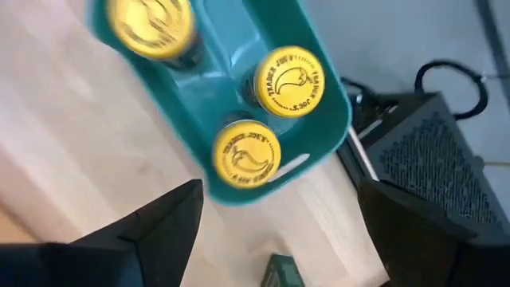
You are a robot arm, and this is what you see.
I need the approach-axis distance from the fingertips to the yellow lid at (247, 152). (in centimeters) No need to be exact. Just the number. 7
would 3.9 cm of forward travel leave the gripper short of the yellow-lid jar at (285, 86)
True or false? True.
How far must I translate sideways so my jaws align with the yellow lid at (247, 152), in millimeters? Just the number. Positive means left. 17
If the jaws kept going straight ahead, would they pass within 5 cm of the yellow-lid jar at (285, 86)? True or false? True.
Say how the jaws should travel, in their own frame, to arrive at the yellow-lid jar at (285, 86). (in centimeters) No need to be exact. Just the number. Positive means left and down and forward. (-1, -3, 8)
